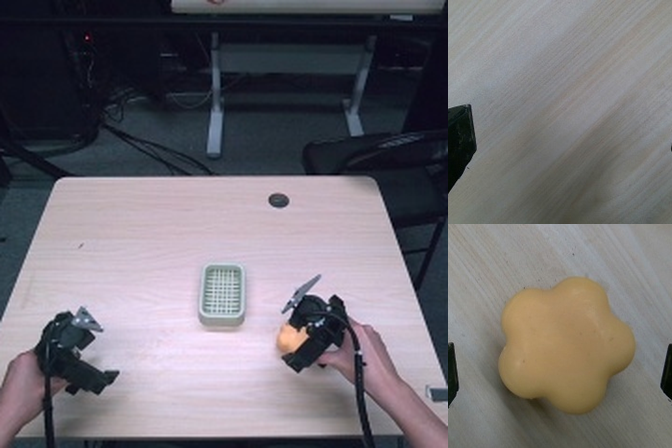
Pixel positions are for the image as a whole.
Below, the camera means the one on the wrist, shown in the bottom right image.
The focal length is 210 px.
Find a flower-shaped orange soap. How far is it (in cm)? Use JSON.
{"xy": [565, 342], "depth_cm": 9.2}
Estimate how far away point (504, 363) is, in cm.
9.2
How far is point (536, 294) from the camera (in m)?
0.096
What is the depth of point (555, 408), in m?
0.123
